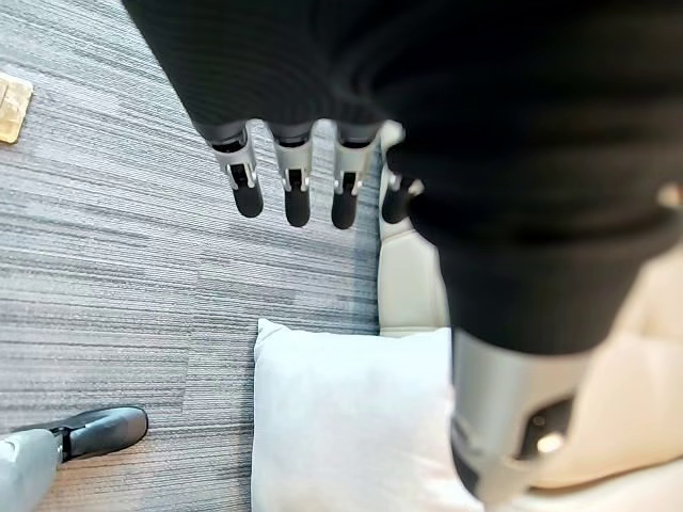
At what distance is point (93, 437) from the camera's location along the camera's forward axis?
46.2 centimetres

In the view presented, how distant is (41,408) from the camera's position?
46.9 centimetres

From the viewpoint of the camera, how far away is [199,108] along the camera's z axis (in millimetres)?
93

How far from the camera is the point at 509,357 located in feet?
0.208

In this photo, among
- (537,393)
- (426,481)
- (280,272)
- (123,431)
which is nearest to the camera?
(537,393)

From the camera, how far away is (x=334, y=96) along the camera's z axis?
0.080 m

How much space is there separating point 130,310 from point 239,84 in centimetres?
55.9

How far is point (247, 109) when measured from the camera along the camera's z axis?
0.308ft

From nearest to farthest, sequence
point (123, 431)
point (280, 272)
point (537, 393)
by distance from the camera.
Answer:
point (537, 393) < point (123, 431) < point (280, 272)

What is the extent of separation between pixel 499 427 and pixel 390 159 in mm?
67

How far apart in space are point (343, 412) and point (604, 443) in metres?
0.326

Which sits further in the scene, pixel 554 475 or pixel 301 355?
pixel 301 355

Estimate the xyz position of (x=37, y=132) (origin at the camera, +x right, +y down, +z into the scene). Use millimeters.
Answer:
(-473, -218, 509)

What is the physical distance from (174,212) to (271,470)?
1.503 feet

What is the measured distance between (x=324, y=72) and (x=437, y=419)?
41.0 centimetres

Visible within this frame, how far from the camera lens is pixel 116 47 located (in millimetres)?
574

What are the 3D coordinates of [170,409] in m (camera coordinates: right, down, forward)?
(-0.286, 0.214, 0.541)

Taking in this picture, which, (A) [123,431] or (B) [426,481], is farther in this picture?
(A) [123,431]

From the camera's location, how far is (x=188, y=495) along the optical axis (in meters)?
0.537

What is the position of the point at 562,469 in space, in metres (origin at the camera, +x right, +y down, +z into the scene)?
(0.257, 0.233, 0.405)

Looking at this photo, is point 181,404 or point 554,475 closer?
point 554,475

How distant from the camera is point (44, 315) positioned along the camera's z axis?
48.3cm
